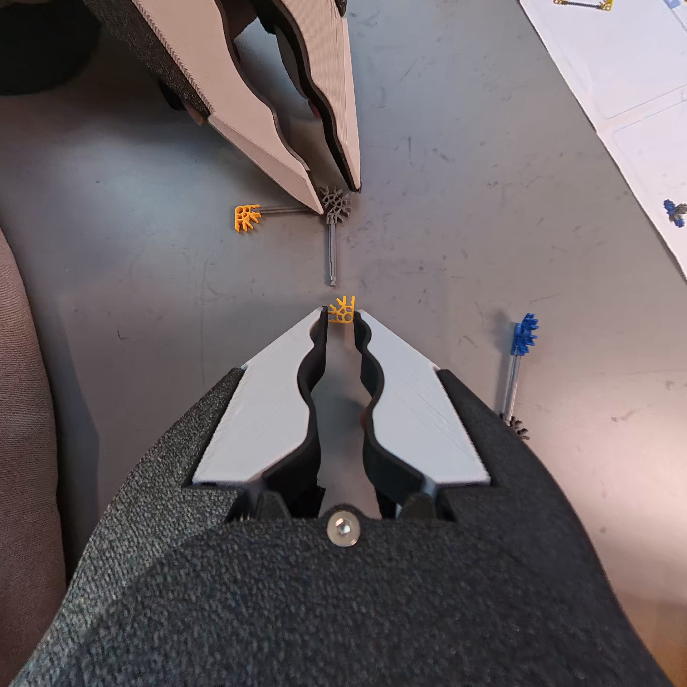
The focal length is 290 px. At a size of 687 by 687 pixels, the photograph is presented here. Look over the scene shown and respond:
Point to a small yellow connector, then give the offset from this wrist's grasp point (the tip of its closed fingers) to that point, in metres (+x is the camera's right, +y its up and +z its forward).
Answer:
(342, 310), offset (-0.001, 0.004, 0.008)

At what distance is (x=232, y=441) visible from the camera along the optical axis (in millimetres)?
72

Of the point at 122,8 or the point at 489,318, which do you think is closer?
the point at 122,8

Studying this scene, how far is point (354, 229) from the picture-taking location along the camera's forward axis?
0.543ft

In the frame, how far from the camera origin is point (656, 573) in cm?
13.7

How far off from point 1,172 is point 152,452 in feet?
0.82

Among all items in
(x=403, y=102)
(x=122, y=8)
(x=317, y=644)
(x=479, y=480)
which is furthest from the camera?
(x=403, y=102)

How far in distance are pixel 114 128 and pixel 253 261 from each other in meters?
0.13

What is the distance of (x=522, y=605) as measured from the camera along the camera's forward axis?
1.70 inches

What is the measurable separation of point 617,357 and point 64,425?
0.30m

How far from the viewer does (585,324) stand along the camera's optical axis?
15.1 cm

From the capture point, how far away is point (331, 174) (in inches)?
6.68

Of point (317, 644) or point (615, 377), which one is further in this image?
point (615, 377)

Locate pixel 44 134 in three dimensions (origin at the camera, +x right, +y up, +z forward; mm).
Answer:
(-193, 134, 186)

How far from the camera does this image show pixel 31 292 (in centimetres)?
17.5

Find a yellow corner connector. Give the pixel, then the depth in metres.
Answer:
(245,218), 0.166 metres

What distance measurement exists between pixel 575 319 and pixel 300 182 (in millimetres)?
159

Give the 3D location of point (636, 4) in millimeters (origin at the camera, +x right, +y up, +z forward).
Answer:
(169, 196, 166)

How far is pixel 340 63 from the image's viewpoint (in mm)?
124
